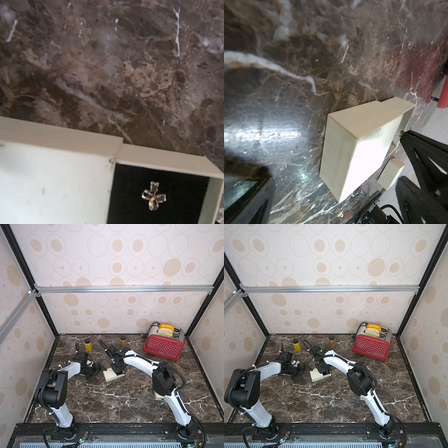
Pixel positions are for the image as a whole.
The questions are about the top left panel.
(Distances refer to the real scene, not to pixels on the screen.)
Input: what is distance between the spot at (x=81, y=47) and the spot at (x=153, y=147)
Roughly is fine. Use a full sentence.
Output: The distance separating the spot at (x=81, y=47) and the spot at (x=153, y=147) is roughly 0.07 m.
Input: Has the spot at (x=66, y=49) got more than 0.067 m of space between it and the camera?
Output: Yes.
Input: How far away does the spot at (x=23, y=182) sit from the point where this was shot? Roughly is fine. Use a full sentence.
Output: The camera sees the spot at (x=23, y=182) at a depth of 0.10 m.
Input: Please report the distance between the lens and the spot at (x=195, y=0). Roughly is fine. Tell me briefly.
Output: The depth of the spot at (x=195, y=0) is 0.11 m.
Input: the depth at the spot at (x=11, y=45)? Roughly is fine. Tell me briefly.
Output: The depth of the spot at (x=11, y=45) is 0.13 m.
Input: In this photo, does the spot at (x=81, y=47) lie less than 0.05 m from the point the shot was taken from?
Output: No.
